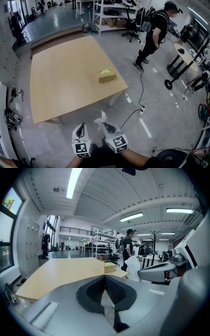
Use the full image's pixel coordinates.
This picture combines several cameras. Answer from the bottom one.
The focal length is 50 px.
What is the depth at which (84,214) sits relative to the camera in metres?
2.274

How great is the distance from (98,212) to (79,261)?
2.648 m

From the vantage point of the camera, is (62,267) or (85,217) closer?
(62,267)

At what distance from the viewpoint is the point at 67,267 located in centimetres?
52.2

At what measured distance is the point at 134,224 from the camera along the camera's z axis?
3.103m

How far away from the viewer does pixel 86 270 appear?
545 millimetres

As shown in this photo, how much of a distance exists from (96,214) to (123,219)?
1.515 metres

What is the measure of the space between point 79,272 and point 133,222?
405.1 centimetres

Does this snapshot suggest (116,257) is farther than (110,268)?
Yes

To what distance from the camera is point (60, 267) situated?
0.487 meters

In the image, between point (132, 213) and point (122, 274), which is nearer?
point (122, 274)

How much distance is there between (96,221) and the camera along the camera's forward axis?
2.949m

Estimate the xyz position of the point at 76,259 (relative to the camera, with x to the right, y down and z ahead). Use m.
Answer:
(-0.555, 0.166, 0.885)

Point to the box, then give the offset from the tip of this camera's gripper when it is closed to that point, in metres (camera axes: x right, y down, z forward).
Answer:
(110, 267), offset (0.052, 0.123, 0.430)

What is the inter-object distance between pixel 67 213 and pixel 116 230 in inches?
148.45

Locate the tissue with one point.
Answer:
(133, 266)

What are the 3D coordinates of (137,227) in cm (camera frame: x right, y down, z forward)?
(246.0, -186.1, 318.0)

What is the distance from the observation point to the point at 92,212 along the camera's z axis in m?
2.155

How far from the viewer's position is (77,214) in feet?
6.953
